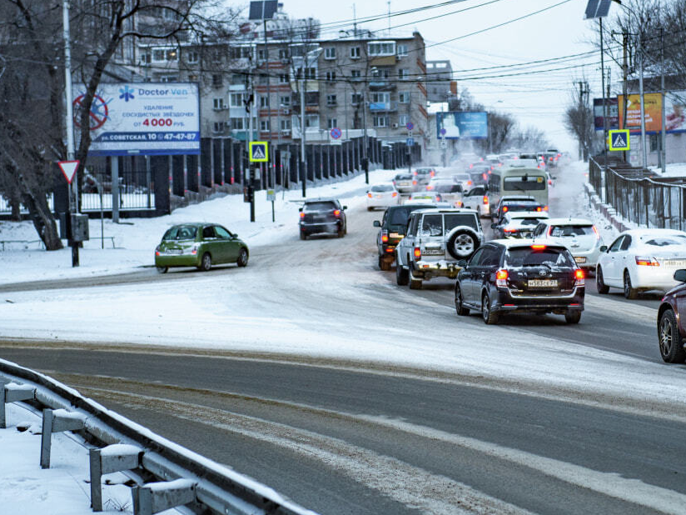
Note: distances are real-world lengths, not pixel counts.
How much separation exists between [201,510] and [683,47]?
7741cm

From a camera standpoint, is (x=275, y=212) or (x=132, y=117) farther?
(x=275, y=212)

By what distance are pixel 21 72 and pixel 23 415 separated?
3642 centimetres

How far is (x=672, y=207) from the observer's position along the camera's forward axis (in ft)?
138

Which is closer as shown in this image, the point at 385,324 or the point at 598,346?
the point at 598,346

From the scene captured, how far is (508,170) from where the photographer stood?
57456 mm

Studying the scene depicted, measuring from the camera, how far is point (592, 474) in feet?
24.4

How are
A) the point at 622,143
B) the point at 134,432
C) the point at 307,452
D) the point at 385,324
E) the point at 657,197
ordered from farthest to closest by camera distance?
the point at 622,143
the point at 657,197
the point at 385,324
the point at 307,452
the point at 134,432

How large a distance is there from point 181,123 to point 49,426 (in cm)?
4489

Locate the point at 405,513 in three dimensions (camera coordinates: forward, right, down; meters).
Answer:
(6.55, 0.38, 1.55)

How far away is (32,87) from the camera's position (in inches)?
2050

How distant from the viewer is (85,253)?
1619 inches

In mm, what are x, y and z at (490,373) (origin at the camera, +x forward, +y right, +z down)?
(12789, 1747, 1373)

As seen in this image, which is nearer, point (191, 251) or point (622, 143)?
point (191, 251)

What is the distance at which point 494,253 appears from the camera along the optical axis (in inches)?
795

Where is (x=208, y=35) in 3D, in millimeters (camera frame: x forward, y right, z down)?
(43334, -5340, -8821)

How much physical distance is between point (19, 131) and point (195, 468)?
116 ft

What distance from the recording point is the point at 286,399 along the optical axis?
36.6 feet

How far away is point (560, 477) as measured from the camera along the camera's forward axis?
741 centimetres

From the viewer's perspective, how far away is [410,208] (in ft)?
112

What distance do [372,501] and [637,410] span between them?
4041mm

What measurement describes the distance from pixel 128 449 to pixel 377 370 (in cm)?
711

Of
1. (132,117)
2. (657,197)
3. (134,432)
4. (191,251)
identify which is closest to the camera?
(134,432)
